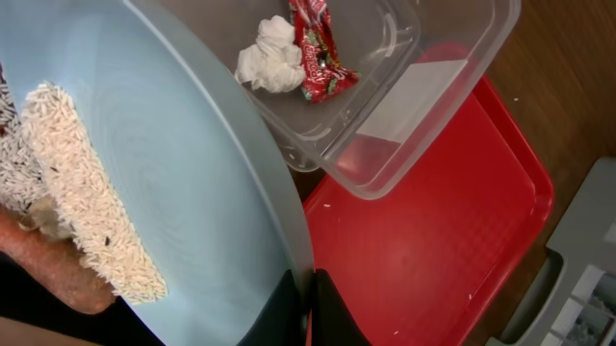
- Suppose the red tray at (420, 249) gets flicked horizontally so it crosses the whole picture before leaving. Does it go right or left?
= left
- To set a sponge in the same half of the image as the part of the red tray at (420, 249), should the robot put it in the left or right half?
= right
